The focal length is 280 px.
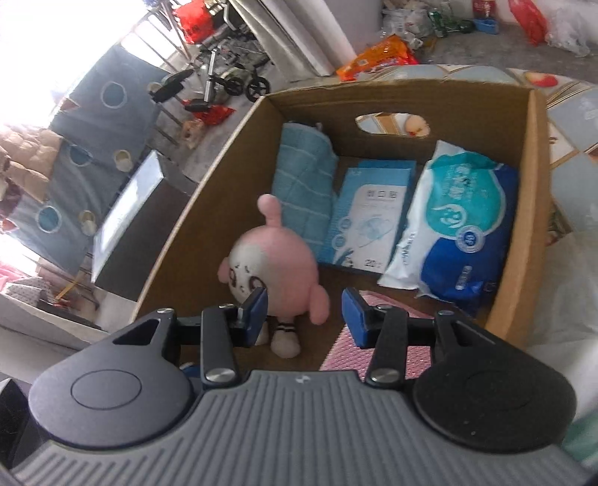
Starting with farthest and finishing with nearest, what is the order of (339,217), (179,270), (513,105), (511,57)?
(511,57) → (339,217) → (179,270) → (513,105)

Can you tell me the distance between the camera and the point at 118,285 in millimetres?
973

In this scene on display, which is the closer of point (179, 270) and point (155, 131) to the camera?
point (179, 270)

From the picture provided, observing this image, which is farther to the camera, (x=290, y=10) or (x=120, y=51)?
(x=120, y=51)

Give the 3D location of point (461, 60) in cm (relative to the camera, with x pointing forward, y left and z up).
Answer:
(95.9, -73.6, 78.2)

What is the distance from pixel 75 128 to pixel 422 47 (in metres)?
2.305

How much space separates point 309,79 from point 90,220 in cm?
190.3

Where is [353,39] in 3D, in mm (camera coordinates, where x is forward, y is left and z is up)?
(1148, -260, 950)

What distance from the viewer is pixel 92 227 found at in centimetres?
176.1

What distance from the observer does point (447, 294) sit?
0.646 feet

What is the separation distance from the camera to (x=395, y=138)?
0.926 ft

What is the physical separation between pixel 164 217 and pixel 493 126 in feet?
3.389

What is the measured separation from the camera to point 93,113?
150.7cm

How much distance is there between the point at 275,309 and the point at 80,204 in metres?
2.186

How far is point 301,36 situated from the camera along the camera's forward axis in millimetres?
1152

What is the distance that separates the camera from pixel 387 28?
3.872 ft

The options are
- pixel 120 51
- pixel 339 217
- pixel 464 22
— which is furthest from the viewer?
pixel 120 51

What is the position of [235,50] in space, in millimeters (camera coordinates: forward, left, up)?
(1357, 388, 1044)

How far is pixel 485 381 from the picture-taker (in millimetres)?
47

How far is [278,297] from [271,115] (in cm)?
21.5

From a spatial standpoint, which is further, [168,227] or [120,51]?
[120,51]

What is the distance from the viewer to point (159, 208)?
939mm

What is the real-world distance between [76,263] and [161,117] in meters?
1.386
